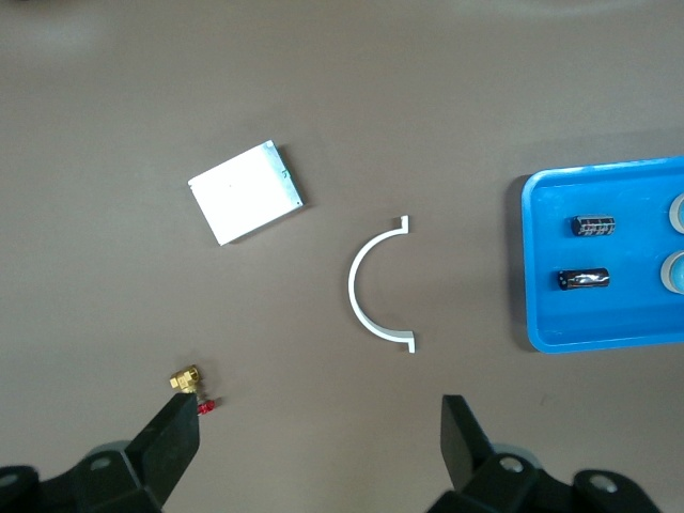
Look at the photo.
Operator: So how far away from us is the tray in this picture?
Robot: 621 millimeters
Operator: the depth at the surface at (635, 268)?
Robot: 611 millimeters
